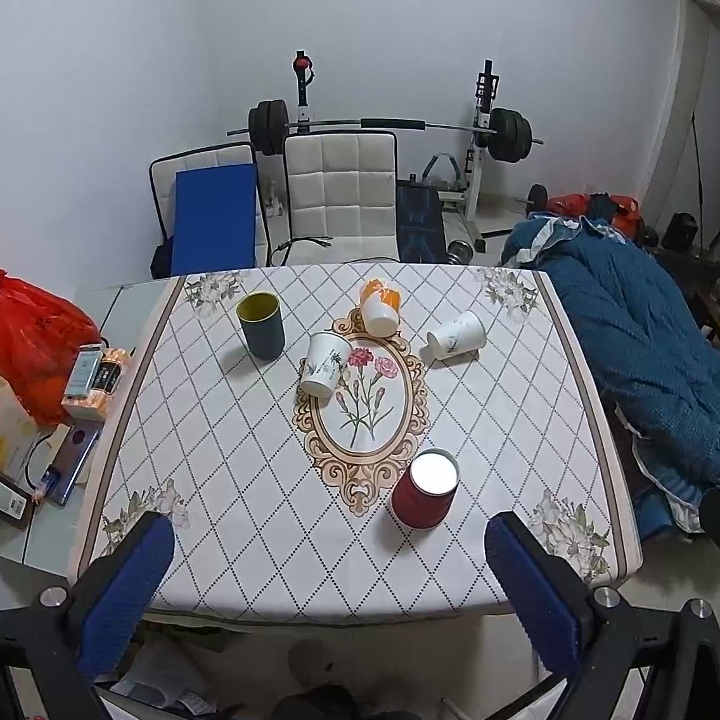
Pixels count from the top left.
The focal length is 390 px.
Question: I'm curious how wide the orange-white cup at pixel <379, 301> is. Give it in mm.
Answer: 68

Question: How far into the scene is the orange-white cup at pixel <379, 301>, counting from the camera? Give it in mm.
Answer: 658

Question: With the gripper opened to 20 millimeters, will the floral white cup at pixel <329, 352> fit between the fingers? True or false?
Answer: False

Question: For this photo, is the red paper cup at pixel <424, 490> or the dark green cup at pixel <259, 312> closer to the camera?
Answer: red paper cup

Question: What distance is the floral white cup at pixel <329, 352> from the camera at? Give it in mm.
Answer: 605

